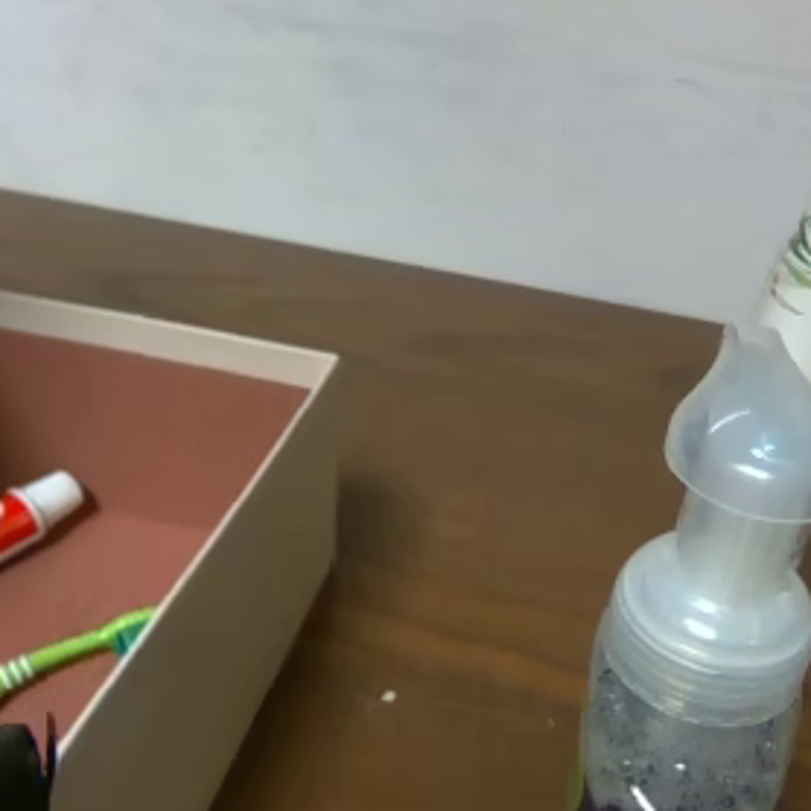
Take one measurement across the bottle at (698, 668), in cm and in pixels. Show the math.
Physical size ≈ 3.9 cm
Edge pixels: (597, 644), (799, 693)
Size in the image = sqrt((799 - 597)^2 + (693 - 644)^2) = 208 px
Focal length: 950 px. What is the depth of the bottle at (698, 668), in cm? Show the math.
Distance from the camera = focal length * physical size / size in the image = 950 * 3.9 / 208 = 17.8 cm
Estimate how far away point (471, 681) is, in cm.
33.4
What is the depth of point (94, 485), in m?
0.37
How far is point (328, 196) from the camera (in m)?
0.60
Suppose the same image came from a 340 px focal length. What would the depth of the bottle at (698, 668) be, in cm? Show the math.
Distance from the camera = focal length * physical size / size in the image = 340 * 3.9 / 208 = 6.4 cm
